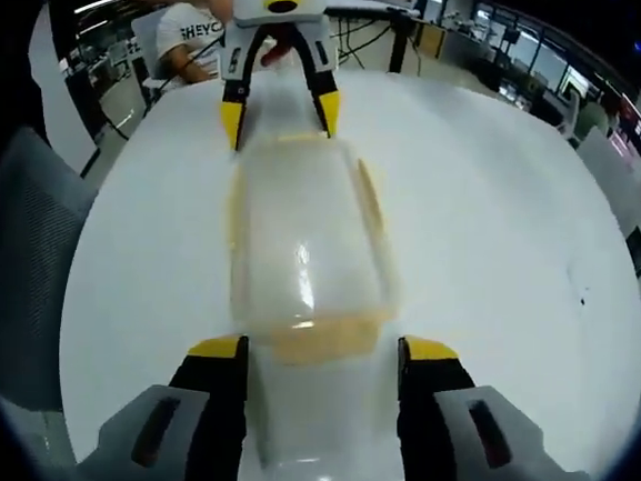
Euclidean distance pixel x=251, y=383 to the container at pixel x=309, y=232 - 11.3cm
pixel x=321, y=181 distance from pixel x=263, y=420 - 18.7cm
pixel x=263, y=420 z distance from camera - 10.9cm
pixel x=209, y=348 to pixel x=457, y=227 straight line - 20.6cm
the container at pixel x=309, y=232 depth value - 17.4cm
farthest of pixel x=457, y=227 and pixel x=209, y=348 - Pixel x=457, y=227
